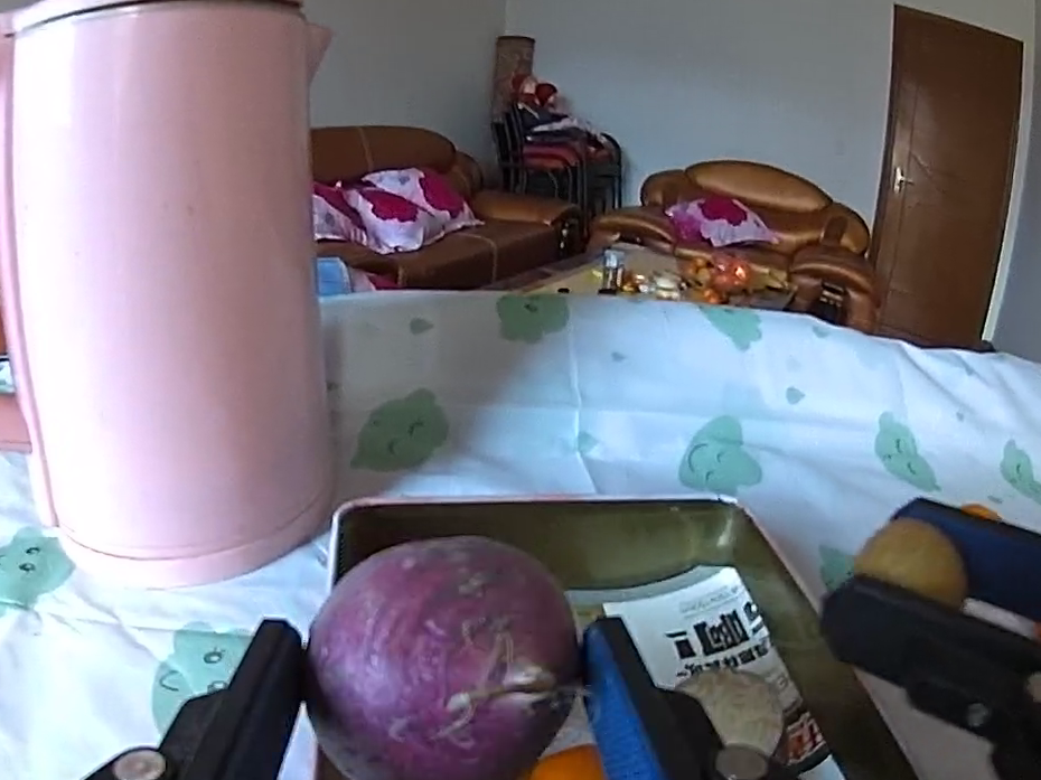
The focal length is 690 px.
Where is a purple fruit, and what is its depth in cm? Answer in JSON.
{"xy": [444, 647], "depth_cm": 9.9}
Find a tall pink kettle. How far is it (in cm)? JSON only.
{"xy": [146, 122], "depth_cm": 18.7}
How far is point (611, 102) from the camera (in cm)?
390.2
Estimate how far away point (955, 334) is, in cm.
332.9
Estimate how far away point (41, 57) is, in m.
0.168
